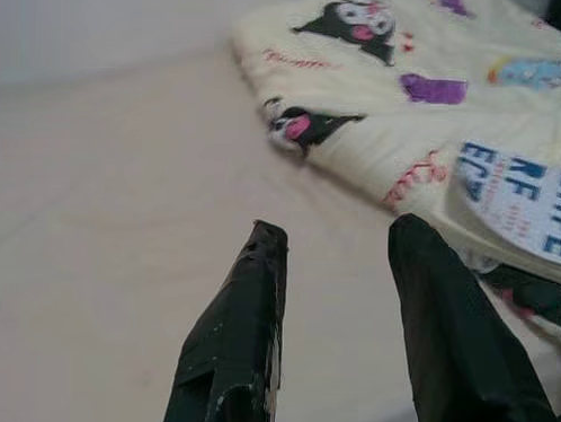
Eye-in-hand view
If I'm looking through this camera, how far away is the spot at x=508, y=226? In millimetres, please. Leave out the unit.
516
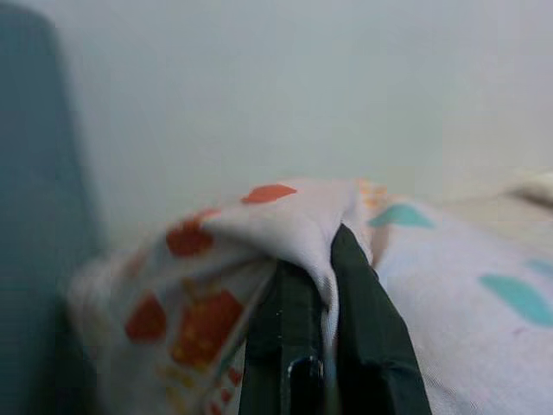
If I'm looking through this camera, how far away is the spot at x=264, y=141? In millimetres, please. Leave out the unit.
829
